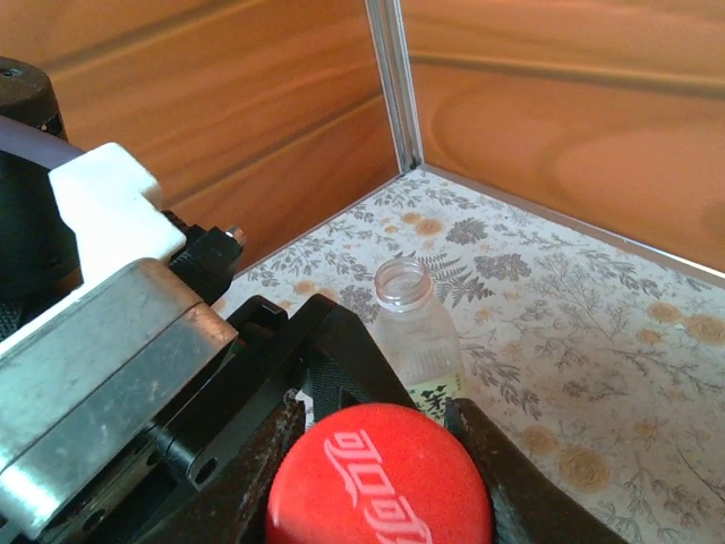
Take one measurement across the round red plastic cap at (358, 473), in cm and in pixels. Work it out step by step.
Actual size ≈ 3.0 cm
Opposite edges: (278, 473), (477, 473)
Size in pixels = 477 - 278 = 199 px
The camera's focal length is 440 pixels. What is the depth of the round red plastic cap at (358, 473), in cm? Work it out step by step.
Distance from the camera = focal length * actual size / size in pixels = 440 * 3.0 / 199 = 6.6 cm
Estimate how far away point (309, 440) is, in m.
0.069
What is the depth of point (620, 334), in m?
0.451
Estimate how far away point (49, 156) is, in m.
0.093
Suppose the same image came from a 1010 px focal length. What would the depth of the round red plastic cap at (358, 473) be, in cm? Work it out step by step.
Distance from the camera = focal length * actual size / size in pixels = 1010 * 3.0 / 199 = 15.2 cm
